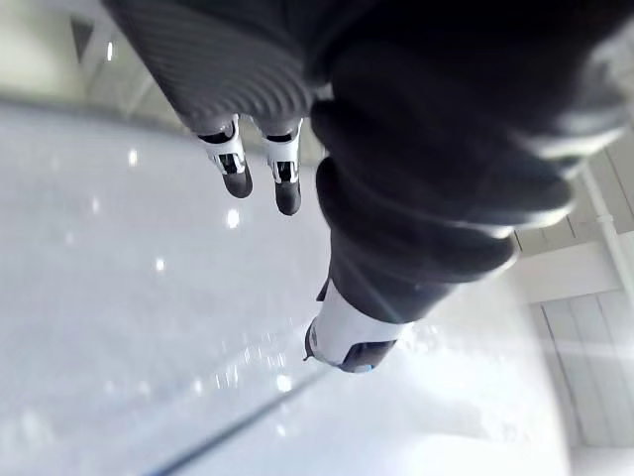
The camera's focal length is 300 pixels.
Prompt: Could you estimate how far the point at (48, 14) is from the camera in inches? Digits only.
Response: 6.0

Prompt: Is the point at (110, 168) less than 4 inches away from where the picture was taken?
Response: No.

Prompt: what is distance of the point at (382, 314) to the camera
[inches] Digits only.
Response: 3.7

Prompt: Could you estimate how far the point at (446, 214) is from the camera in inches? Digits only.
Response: 2.5

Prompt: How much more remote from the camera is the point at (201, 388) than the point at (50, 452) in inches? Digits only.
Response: 1.9

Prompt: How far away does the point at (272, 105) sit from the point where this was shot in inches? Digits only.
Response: 3.4

